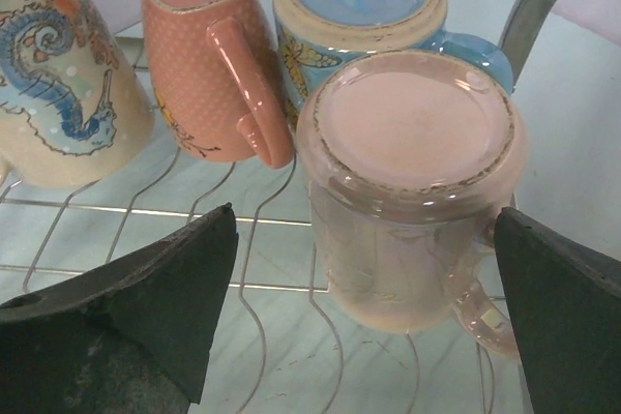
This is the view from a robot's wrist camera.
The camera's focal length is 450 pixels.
(1) Reading the photo left to right like a line of English text, do you come to the mug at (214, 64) after or before the photo's centre?
Solution: Before.
(2) If the gripper and the mug were listed in the camera's left-to-right order, would the mug come last?
Solution: No.
